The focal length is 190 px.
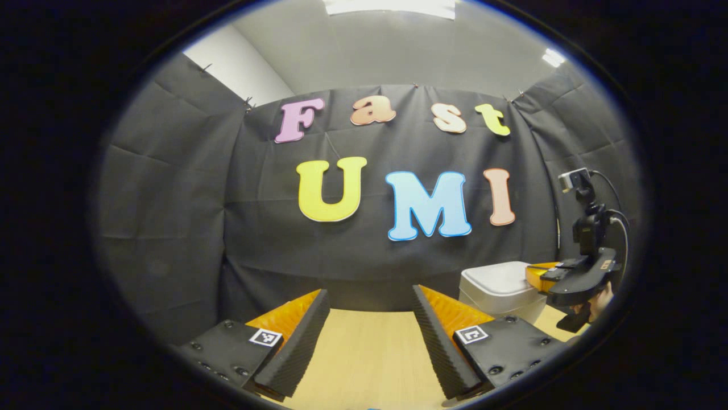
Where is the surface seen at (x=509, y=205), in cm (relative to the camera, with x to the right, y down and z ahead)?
(63.5, -2.1, 60.0)

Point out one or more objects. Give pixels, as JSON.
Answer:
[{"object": "cable", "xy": [624, 230]}, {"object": "bare wooden desktop", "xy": [369, 353]}]

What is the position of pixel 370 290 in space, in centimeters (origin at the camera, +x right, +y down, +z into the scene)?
(3.2, 39.5, 71.8)

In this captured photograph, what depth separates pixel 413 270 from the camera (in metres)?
0.69

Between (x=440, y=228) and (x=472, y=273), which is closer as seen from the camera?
(x=472, y=273)

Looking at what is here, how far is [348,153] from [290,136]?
0.35m

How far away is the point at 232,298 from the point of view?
71.8 cm

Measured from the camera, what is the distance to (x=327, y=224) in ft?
2.49

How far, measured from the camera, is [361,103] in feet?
2.56

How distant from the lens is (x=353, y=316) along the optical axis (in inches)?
26.56

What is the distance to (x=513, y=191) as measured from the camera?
23.63 inches

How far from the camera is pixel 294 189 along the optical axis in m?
0.79

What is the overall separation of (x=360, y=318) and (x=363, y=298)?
0.361ft

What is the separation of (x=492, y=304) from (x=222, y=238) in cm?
115.3

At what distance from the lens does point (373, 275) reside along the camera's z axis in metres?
0.72

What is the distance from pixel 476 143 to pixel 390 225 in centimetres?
57.7

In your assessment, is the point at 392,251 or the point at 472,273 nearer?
the point at 472,273
